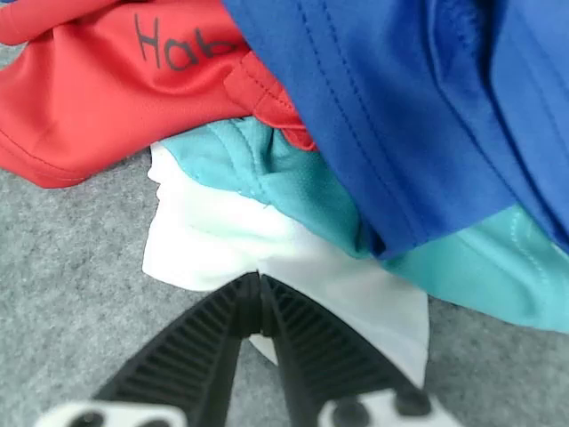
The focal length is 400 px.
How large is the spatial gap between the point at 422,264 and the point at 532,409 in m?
0.061

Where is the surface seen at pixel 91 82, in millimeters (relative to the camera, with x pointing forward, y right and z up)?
(142, -65, 45)

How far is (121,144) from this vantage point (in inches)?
5.73

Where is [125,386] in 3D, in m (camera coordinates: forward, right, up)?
(0.086, -0.032, -0.037)

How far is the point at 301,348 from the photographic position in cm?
9.7

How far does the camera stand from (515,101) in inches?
4.50

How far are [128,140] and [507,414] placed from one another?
0.160 m

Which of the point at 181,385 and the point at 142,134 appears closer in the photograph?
the point at 181,385

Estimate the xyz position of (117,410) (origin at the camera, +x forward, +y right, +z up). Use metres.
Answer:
(0.074, -0.029, -0.036)

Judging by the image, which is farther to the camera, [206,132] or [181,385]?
[206,132]

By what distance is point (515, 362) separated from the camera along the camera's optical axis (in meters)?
0.137

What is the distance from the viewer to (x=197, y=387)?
8.7cm

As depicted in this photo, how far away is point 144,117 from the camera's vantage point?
0.467 ft

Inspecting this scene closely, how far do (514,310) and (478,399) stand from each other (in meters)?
0.032

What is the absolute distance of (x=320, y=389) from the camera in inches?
3.35

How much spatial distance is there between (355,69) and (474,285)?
0.081 meters

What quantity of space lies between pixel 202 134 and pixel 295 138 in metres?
0.037

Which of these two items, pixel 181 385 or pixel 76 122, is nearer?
pixel 181 385

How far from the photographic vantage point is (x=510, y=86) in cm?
11.4

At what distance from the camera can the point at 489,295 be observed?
135mm
